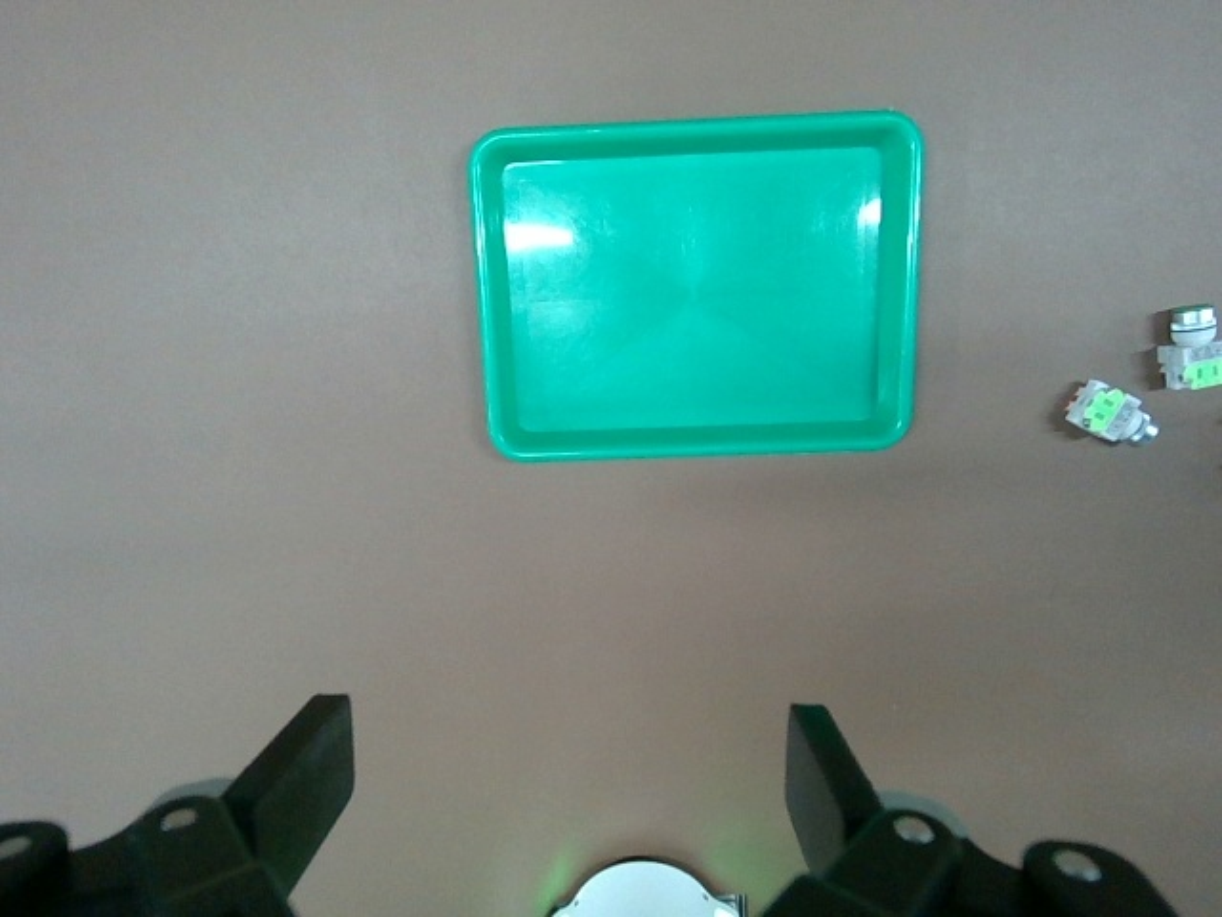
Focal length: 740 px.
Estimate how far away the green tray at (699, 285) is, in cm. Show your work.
True size ≈ 33.8 cm
Opposite edges: (480, 296), (919, 279)
Apparent size = sqrt((919 - 480)^2 + (296 - 279)^2) = 439 px
Depth = focal length * true size / apparent size = 740 * 33.8 / 439 = 57.0 cm
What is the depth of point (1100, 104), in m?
0.554
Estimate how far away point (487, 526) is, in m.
0.641
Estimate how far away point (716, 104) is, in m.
0.559
